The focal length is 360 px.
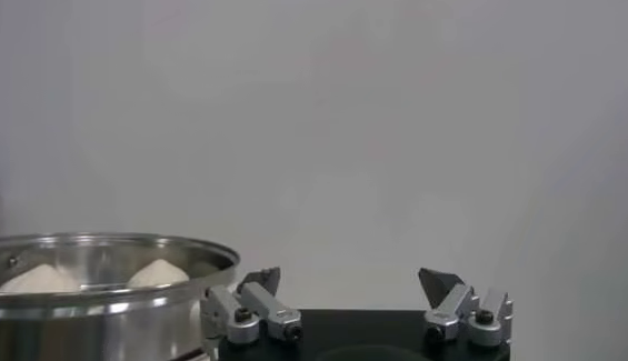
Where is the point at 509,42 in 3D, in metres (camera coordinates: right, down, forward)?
(0.313, -0.220, 0.567)

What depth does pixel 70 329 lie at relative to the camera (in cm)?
27.5

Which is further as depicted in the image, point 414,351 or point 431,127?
point 431,127

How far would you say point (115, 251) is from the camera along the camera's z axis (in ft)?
1.74

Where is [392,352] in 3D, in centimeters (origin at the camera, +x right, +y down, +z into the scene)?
(3.0, 6.6, 13.5)

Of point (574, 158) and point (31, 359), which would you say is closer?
point (31, 359)

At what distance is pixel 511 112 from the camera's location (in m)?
0.56

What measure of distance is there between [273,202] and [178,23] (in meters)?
0.41

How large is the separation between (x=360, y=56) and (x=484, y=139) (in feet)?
0.83

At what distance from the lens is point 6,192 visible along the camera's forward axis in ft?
2.83

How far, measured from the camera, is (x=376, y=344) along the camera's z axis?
0.460 feet

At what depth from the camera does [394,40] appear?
0.62 m

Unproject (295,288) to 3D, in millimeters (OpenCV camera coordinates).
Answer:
(-34, 196, 660)

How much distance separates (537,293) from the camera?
54.6 cm

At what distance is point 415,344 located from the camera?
0.14 m

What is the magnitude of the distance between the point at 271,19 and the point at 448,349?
0.67 meters

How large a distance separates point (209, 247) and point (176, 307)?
0.17m

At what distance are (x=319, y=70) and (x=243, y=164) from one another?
0.730 feet

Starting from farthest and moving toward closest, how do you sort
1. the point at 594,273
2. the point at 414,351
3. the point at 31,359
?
1. the point at 594,273
2. the point at 31,359
3. the point at 414,351

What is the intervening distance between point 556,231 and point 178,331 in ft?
1.78

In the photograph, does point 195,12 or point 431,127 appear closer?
point 431,127

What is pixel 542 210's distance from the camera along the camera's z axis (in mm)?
546

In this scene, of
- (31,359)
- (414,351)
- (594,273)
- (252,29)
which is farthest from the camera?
(252,29)
